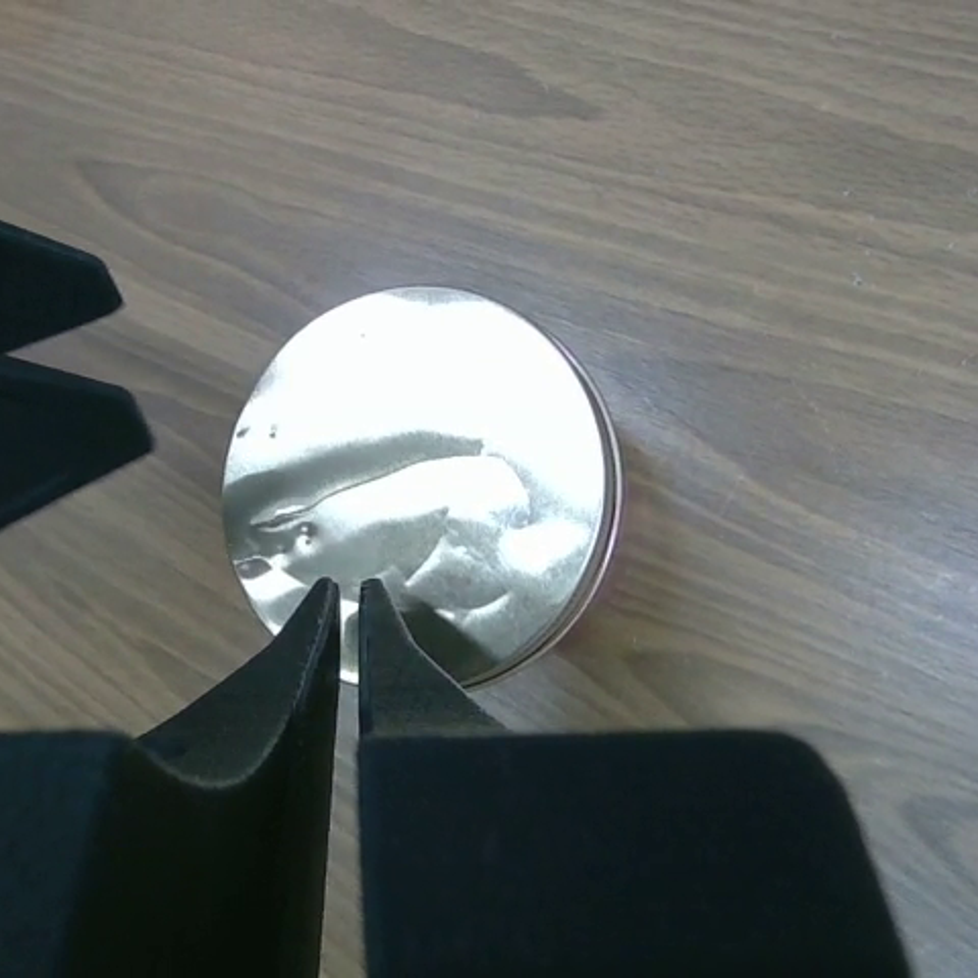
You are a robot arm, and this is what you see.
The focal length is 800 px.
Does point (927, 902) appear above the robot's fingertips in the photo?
No.
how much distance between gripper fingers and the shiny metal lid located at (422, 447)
I'd put it at 3.3 cm.
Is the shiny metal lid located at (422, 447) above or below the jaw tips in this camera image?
The shiny metal lid located at (422, 447) appears above the jaw tips in the camera image.
